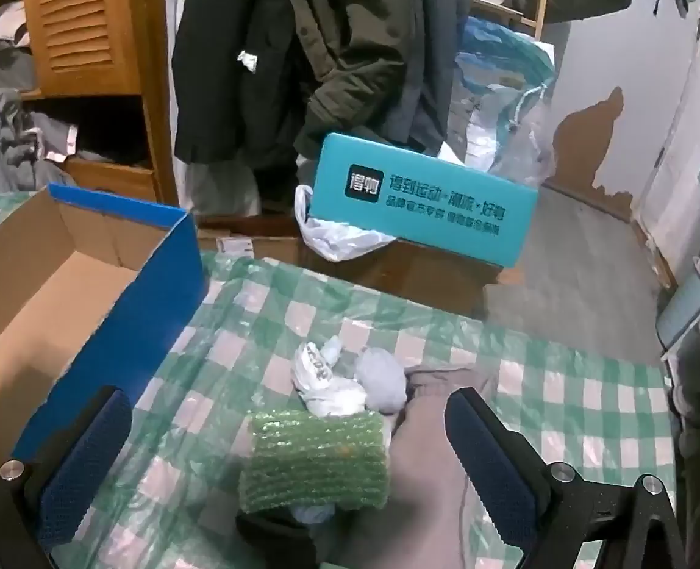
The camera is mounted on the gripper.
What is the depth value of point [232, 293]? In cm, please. Roughly 38.1 centimetres from the viewpoint.
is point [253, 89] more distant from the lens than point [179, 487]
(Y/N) Y
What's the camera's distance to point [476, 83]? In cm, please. That's 48.5 centimetres.
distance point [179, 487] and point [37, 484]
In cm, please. ~23.7 centimetres
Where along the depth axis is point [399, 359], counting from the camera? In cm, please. The camera is 37.4 centimetres from point [399, 359].
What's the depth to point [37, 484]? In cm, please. Close to 4.8 centimetres.
